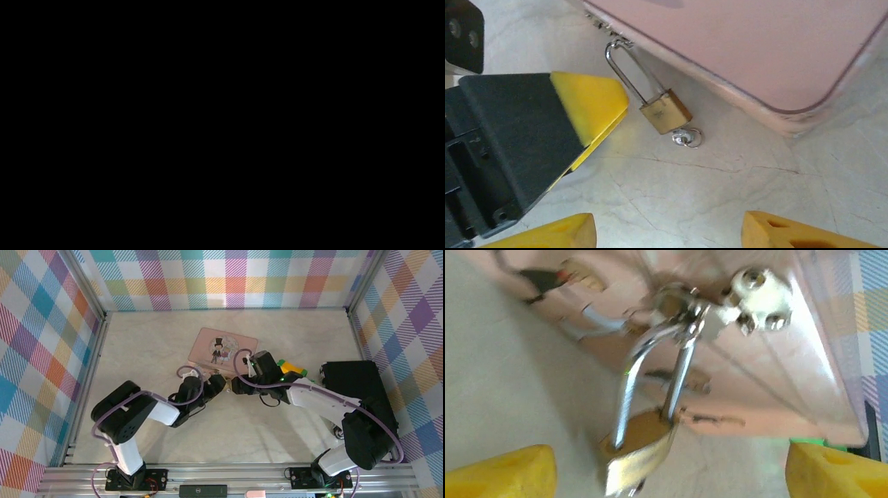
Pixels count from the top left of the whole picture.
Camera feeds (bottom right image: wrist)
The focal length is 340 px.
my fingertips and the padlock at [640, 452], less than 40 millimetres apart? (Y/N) Y
